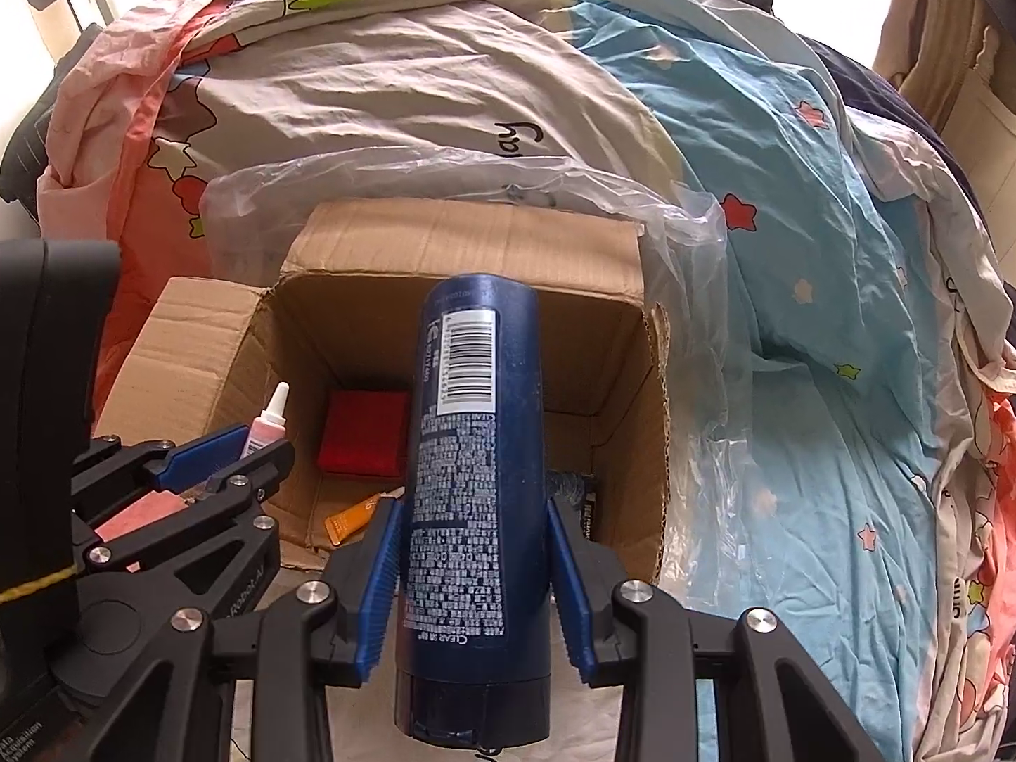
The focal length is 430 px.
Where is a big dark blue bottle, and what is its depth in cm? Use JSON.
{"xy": [478, 504], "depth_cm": 9.8}
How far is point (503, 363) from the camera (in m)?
0.114
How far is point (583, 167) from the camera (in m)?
0.225
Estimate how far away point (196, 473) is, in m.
0.148
